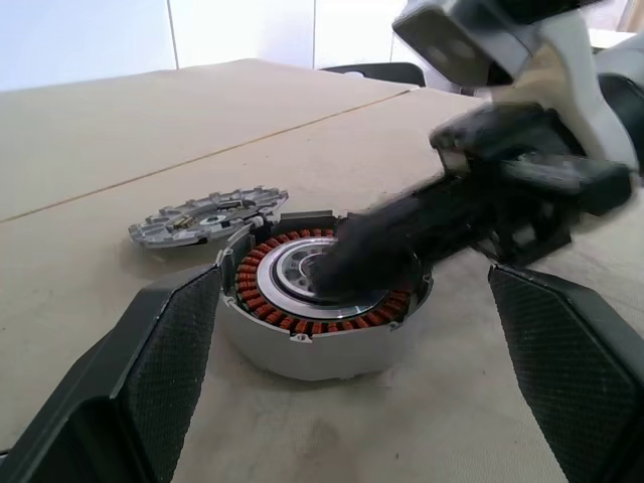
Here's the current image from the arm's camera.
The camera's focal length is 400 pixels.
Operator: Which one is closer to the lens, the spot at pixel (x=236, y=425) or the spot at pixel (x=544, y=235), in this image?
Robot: The spot at pixel (x=236, y=425) sits closer.
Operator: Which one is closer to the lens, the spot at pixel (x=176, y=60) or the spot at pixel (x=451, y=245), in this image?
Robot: The spot at pixel (x=451, y=245) sits closer.
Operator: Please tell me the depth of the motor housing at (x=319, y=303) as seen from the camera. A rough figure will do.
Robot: 14 centimeters.
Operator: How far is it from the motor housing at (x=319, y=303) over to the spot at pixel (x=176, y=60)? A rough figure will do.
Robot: Roughly 66 centimeters in a straight line.
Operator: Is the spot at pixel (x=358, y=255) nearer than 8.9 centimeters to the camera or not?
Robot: no
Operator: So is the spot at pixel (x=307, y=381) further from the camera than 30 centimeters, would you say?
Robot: no
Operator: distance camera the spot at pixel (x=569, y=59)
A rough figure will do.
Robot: The spot at pixel (x=569, y=59) sits about 12 centimeters away.
